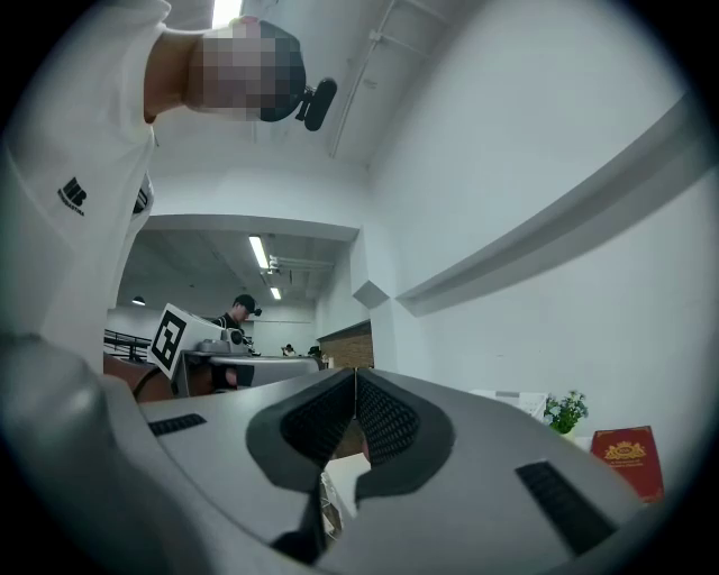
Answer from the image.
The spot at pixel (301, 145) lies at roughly 1.66 m from the camera.
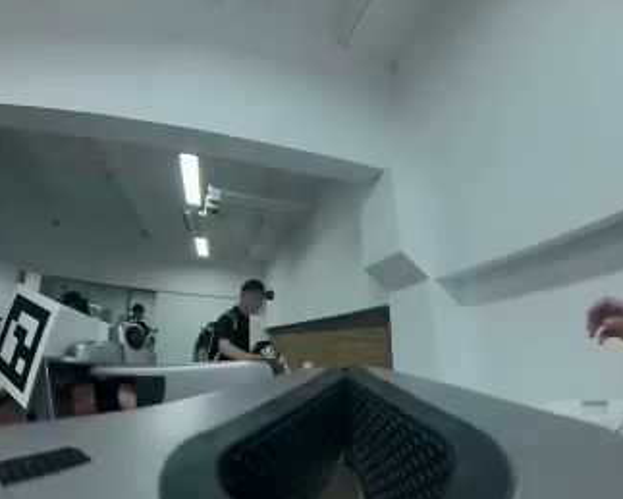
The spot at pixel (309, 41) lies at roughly 1.75 m from the camera.
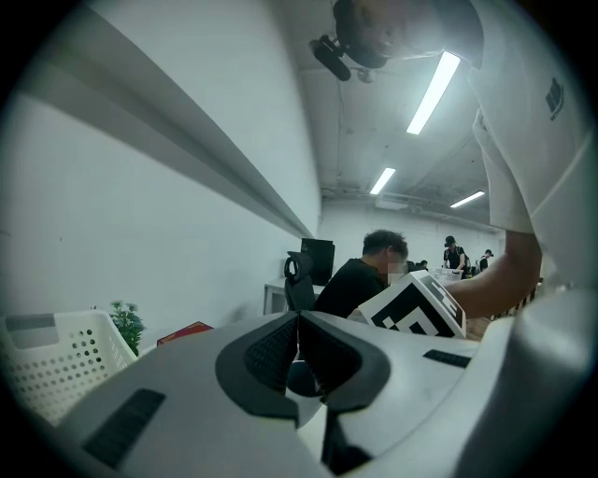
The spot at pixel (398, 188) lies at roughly 3.79 m from the camera.
